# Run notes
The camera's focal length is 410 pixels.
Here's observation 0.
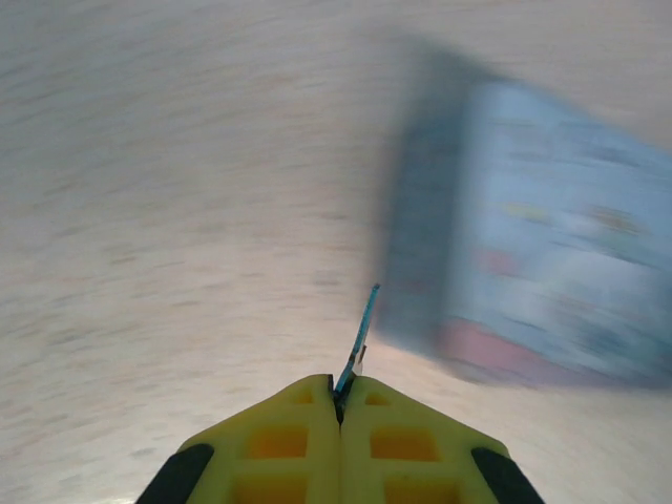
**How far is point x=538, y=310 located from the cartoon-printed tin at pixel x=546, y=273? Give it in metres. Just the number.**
0.017

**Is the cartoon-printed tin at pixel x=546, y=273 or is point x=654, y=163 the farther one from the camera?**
point x=654, y=163

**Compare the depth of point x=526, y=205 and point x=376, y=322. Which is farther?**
point x=376, y=322

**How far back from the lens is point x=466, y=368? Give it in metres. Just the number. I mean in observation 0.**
0.159

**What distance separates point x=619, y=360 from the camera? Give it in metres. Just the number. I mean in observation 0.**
0.199

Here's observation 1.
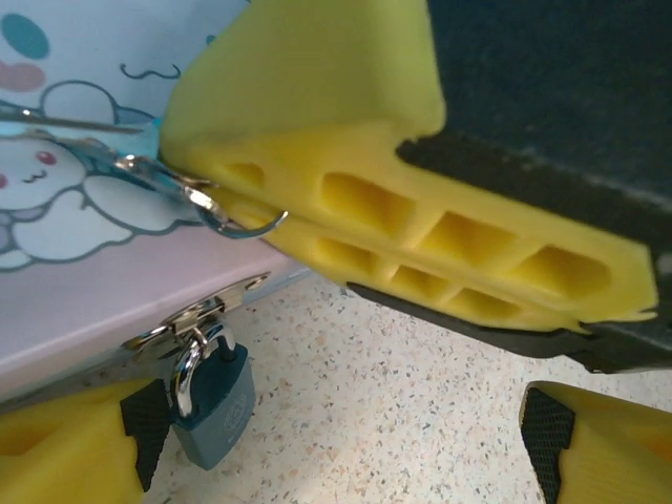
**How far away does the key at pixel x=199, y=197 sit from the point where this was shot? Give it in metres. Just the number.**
0.055

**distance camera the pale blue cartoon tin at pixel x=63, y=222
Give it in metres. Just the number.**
0.053

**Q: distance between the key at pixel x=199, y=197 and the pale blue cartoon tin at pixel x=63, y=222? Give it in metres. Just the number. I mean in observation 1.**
0.018

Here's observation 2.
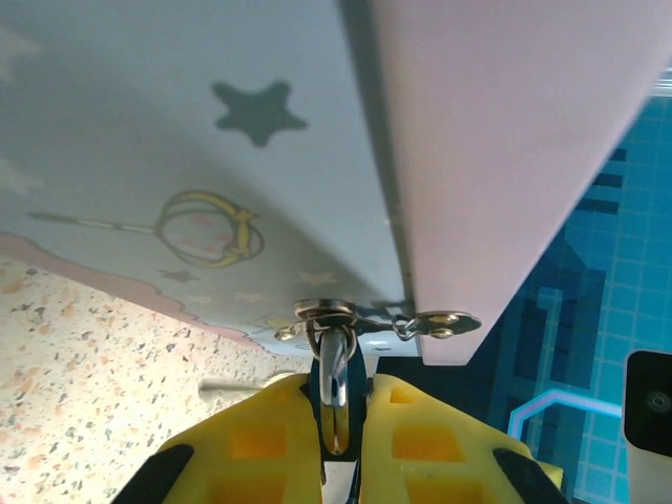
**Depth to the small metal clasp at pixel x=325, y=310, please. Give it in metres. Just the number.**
0.082

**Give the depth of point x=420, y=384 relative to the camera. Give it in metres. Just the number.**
0.638

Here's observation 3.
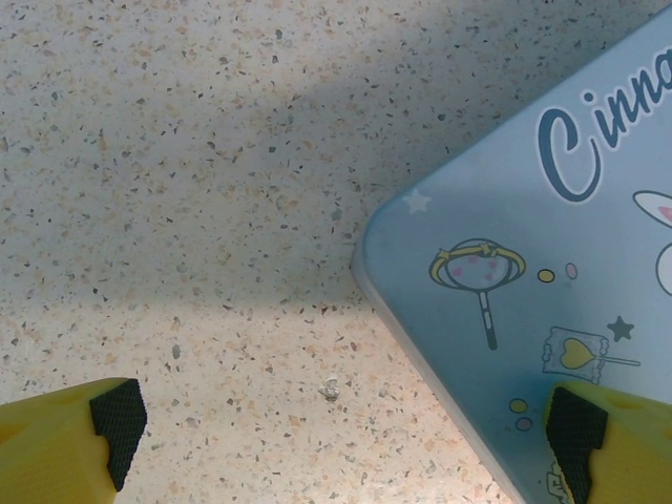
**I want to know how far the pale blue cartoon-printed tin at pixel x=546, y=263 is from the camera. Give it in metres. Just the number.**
0.101

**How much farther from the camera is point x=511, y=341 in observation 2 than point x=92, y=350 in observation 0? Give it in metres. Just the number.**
0.446

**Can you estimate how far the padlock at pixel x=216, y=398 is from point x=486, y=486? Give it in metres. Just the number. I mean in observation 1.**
0.147

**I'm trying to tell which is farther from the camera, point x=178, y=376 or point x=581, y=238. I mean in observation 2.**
point x=581, y=238

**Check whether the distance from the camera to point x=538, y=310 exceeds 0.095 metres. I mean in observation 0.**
yes

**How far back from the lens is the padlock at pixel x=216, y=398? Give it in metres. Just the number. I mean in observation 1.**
0.098

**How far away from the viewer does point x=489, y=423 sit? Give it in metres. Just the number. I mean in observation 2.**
0.602

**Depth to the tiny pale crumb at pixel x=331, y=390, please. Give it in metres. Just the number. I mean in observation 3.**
0.164

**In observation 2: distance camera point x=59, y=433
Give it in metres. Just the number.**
0.110

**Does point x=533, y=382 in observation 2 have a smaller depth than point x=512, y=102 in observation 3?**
no

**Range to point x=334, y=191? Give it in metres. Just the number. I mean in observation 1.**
0.050

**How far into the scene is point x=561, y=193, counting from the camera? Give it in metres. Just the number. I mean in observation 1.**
0.033

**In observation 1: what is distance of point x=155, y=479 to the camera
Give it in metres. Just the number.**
0.110

